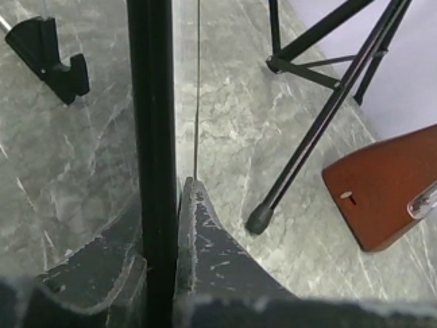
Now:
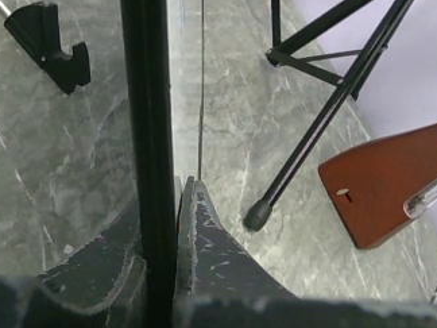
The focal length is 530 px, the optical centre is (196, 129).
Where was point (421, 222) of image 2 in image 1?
[430, 224]
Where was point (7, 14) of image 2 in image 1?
[8, 29]
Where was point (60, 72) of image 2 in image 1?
[59, 83]
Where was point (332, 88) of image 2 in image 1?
[331, 92]
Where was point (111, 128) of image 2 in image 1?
[111, 137]
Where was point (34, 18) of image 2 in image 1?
[33, 32]
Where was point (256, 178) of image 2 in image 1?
[258, 183]
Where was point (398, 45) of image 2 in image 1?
[399, 48]
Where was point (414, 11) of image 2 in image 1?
[414, 14]
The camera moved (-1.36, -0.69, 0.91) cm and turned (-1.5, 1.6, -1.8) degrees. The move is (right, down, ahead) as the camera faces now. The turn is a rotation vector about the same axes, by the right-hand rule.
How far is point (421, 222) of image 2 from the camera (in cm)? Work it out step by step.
Same point in image 1: (430, 224)
Lens distortion: small
Without the rotation = (430, 224) rotated by (1.5, -1.6, 1.8) degrees = (409, 216)
Shift in x = 409 - 421 = -12 px
Pixels from centre = 409 - 196 = 213 px
Depth = (focal length * move right - pixels from centre * move ahead) / shift = (530 * (-1.36) - 213 * 0.91) / (-12) = (-720.8 - 193.83) / (-12) = -914.63 / (-12) = 76.2 cm
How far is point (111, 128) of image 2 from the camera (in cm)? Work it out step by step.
Same point in image 1: (111, 137)
Lens distortion: small
Without the rotation = (111, 137) rotated by (1.5, -1.6, 1.8) degrees = (96, 120)
Shift in x = 96 - 111 = -15 px
Pixels from centre = 96 - 196 = -100 px
Depth = (focal length * move right - pixels from centre * move ahead) / shift = (530 * (-1.36) - (-100) * 0.91) / (-15) = (-720.8 - (-91)) / (-15) = -629.8 / (-15) = 42.0 cm
